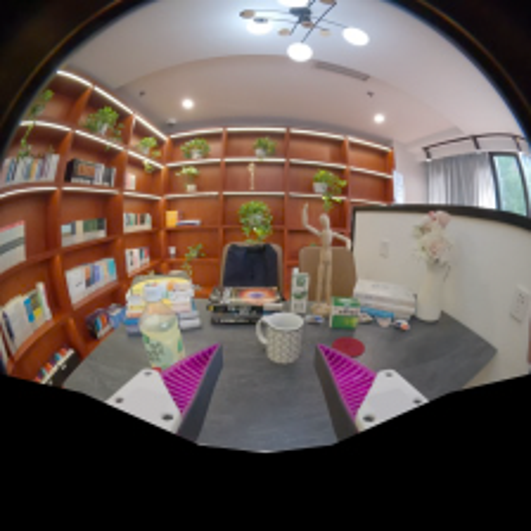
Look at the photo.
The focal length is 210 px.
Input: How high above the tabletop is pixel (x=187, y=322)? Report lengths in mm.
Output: 18
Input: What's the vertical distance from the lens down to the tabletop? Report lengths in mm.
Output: 311
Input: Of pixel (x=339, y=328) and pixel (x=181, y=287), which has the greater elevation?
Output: pixel (x=181, y=287)
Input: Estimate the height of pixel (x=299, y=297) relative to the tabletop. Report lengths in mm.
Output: 59
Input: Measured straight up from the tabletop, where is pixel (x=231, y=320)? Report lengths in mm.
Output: 16
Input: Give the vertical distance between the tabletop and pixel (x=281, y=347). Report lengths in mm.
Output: 45
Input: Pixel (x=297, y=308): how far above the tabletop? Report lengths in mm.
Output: 23
